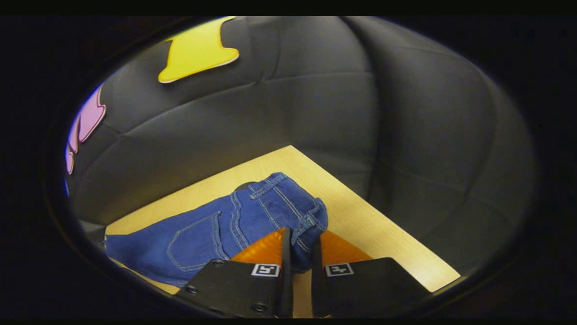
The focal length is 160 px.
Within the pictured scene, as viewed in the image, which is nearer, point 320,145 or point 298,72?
point 298,72

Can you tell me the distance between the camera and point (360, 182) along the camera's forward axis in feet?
1.177

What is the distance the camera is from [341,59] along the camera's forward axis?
243 mm

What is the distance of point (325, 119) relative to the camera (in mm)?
316

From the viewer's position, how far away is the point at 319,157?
33.8 cm

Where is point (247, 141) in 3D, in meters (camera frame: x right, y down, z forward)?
(-0.078, -0.046, 0.289)

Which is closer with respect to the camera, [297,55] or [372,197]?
[297,55]

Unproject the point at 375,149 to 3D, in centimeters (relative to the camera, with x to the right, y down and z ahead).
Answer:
(20.1, -3.6, 32.5)

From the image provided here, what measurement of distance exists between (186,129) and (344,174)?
0.345 meters

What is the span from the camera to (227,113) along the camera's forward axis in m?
0.238

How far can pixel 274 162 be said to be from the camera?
28.2 cm

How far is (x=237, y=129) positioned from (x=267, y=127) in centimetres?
5.7

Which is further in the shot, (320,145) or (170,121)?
(320,145)

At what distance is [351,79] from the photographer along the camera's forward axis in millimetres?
281

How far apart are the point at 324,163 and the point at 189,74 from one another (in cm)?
33.1

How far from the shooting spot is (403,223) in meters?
0.277

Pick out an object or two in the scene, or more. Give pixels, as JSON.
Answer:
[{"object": "jeans", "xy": [214, 234]}, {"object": "waist", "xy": [306, 224]}, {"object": "desk", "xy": [377, 226]}]

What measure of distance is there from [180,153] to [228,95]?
0.142m
